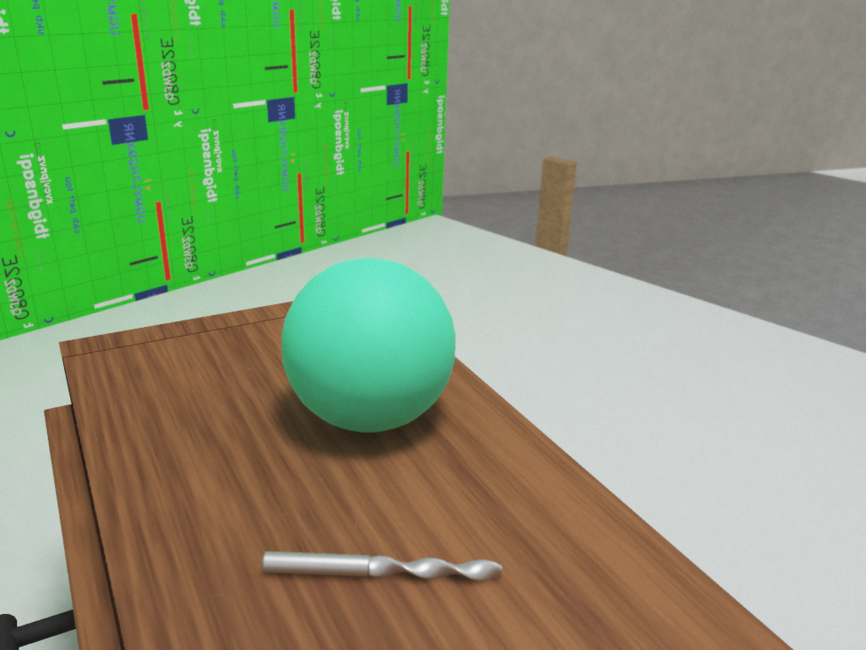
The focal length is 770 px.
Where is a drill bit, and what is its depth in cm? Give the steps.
Pixel: (373, 566)
Endpoints: (262, 561), (500, 571)
Apparent span = sqrt((500 - 262)**2 + (571 - 561)**2) = 238 px
Real span ~ 7.1 cm
Depth = focal length * real span / apparent span = 770 * 7.1 / 238 = 23.0 cm
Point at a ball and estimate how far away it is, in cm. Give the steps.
Pixel: (368, 345)
Endpoints: (281, 344), (455, 344)
Apparent span = 455 - 281 = 174 px
Real span ~ 6.3 cm
Depth = focal length * real span / apparent span = 770 * 6.3 / 174 = 27.9 cm
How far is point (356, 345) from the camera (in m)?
0.26
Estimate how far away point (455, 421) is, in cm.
30.9
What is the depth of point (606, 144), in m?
3.70
